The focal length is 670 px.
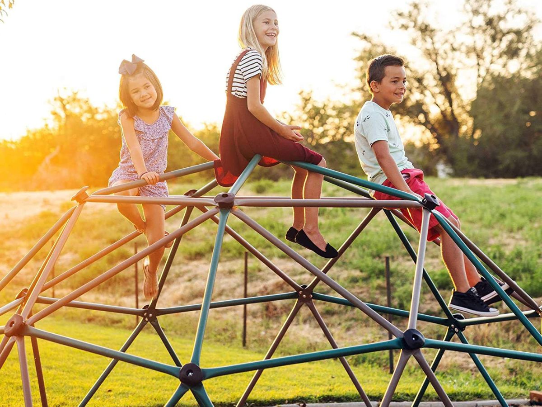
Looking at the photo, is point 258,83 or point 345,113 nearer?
point 258,83

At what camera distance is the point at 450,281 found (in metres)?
12.1

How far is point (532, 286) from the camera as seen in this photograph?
11.5 metres

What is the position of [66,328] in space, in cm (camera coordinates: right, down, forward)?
(-347, 212, 1141)

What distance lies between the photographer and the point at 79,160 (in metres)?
30.1

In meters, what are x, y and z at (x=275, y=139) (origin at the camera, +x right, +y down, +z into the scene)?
(0.03, -0.38, 4.03)

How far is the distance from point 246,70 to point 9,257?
579 inches

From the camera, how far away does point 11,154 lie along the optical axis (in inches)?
1325

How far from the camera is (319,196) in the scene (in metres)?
4.19

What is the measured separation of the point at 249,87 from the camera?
3920mm

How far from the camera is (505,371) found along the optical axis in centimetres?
945

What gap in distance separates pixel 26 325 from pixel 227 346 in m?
7.63

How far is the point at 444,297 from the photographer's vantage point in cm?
1201

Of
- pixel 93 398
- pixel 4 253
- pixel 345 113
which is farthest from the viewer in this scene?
pixel 345 113

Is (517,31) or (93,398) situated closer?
(93,398)

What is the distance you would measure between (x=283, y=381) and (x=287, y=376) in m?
0.32

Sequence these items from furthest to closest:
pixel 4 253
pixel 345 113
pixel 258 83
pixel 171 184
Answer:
pixel 345 113, pixel 171 184, pixel 4 253, pixel 258 83

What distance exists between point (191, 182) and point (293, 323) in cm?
1396

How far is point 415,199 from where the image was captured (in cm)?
395

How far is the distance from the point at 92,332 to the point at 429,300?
234 inches

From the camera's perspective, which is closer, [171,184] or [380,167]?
[380,167]

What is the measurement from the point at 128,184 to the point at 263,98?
104cm

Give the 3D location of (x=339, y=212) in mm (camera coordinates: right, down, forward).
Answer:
(1678, 227, 16453)
